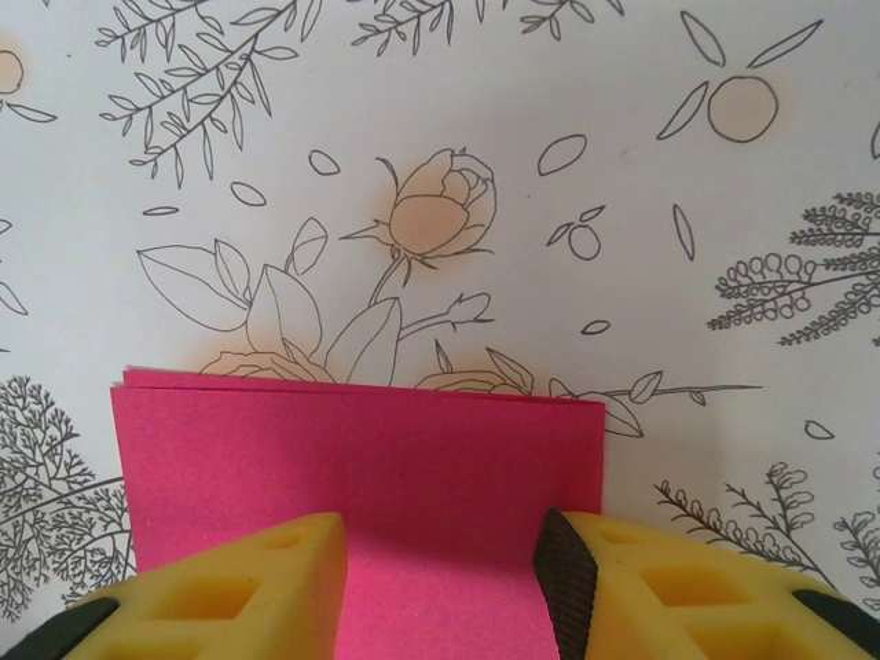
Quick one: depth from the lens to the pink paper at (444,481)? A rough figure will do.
~9 centimetres
